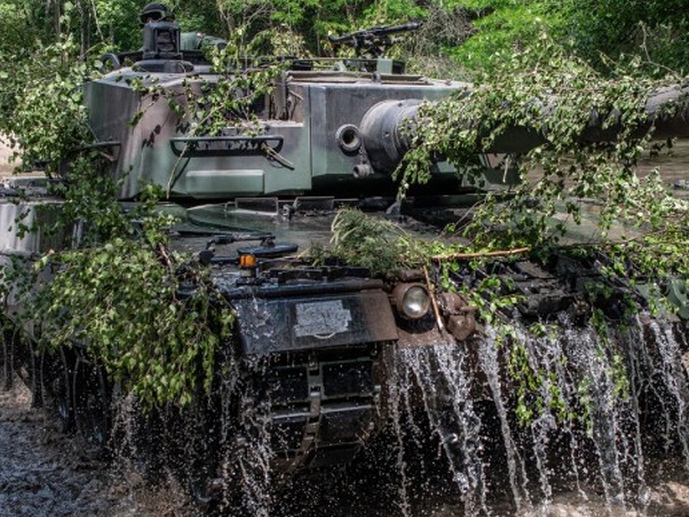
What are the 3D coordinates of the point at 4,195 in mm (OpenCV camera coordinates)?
(-2537, -471, 8602)

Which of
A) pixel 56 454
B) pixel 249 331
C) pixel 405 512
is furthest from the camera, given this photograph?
pixel 56 454

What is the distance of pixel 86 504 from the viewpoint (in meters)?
6.44

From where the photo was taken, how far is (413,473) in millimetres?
6528

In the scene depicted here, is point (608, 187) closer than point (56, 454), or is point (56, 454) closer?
point (608, 187)

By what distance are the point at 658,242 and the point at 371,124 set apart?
1787 mm

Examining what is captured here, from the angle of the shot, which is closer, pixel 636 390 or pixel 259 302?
pixel 259 302

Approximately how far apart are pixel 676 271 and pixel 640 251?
0.22 meters

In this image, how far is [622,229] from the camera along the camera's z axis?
21.8ft

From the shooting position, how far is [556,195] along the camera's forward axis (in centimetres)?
561

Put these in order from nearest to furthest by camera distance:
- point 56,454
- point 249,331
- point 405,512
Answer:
point 249,331
point 405,512
point 56,454

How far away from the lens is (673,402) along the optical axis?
6.85 m

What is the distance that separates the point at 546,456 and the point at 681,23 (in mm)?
5332

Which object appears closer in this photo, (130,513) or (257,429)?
(257,429)

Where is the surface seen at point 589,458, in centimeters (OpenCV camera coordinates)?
(151, 123, 696)

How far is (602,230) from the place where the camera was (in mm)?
6296

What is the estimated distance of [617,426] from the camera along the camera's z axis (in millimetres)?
5952

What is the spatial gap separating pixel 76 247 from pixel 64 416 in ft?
5.57

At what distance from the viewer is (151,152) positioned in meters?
6.77

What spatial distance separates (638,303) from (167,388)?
2496 mm

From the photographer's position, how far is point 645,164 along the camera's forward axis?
17076 millimetres

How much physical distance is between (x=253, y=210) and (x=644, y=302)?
2338 millimetres

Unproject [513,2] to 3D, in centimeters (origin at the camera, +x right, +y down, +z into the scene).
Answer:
(245, -372, 1632)
